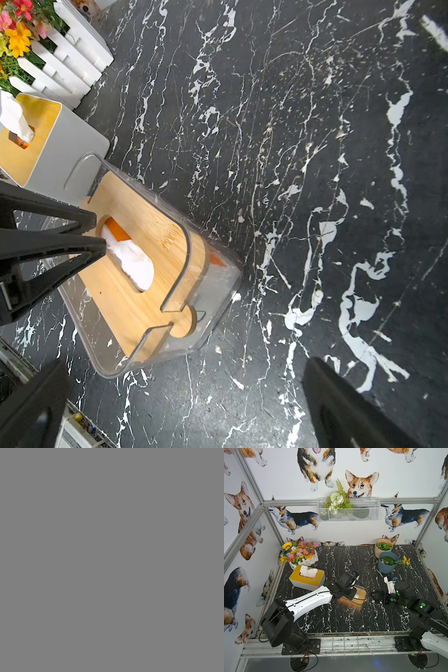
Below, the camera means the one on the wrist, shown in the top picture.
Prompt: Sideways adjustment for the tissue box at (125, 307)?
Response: It comes to 5.6 cm left.

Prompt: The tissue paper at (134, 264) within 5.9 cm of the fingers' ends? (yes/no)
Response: No.

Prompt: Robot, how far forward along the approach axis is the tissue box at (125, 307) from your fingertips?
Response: 10.7 cm from the fingertips.

